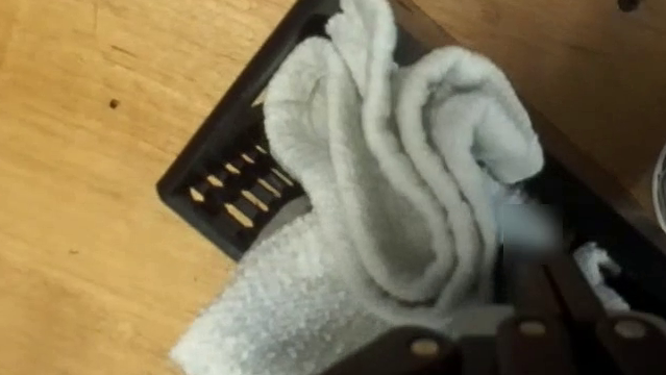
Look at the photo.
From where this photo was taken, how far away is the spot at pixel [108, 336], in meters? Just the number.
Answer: 0.375
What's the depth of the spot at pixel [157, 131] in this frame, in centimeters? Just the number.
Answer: 34.8
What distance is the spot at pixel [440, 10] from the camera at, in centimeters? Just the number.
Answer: 31.3
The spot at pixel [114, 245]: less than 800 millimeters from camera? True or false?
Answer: true
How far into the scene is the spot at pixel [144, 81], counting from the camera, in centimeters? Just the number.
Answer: 34.3
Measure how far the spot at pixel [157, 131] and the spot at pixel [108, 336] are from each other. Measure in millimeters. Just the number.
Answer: 104
